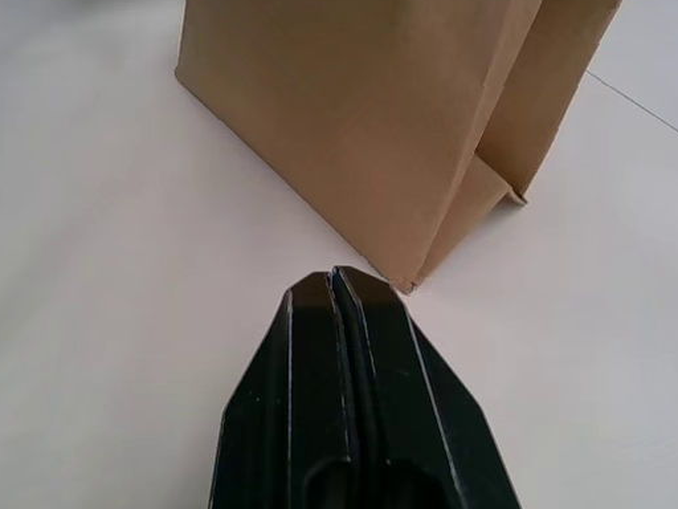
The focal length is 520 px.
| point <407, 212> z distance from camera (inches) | 7.2 |
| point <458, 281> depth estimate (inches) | 8.4 |
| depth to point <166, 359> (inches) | 6.7 |
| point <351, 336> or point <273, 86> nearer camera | point <351, 336> |
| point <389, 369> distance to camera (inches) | 2.6 |
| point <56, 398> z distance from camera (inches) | 6.1 |
